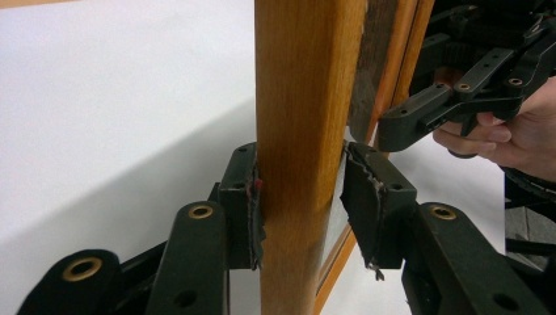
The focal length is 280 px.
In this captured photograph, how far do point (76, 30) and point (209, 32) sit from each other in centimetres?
14.4

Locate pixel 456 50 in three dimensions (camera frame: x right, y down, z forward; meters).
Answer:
(0.120, -0.071, 0.187)

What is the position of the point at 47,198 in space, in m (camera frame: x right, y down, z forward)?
(-0.136, 0.025, 0.168)

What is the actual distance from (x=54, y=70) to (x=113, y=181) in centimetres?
12.7

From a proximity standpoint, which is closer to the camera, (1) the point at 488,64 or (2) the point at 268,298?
(2) the point at 268,298

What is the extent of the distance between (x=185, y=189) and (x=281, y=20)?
163 millimetres

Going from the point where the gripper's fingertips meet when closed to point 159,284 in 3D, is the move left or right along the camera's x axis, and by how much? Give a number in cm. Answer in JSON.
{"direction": "left", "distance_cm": 3.2}

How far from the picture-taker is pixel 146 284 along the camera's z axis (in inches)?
2.51

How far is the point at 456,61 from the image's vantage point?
0.622 feet

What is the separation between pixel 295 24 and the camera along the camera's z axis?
0.063m

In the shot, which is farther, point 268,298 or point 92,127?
point 92,127

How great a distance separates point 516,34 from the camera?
6.56 inches

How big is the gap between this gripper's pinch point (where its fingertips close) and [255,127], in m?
0.163

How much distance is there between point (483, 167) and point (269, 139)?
1.270 ft

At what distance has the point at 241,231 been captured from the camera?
0.078 m

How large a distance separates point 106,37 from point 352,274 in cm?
31.8

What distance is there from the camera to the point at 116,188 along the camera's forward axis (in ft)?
0.610

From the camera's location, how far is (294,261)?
95 mm

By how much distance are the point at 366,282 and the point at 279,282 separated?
11.9cm

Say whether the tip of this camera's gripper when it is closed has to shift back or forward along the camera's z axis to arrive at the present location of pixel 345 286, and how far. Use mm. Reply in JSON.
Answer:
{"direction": "forward", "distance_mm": 80}

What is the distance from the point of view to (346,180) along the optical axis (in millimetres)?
98

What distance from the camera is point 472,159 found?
36.6 centimetres

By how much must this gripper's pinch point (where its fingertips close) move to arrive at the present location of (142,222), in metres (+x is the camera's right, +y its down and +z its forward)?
(-0.095, 0.034, 0.065)

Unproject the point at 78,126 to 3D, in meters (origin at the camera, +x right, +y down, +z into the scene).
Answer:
(-0.146, -0.022, 0.207)

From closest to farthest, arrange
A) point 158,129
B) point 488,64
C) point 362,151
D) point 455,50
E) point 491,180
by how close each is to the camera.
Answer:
1. point 362,151
2. point 488,64
3. point 455,50
4. point 158,129
5. point 491,180

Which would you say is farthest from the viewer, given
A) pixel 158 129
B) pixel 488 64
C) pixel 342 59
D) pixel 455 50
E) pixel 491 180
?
pixel 491 180

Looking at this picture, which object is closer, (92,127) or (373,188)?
(373,188)
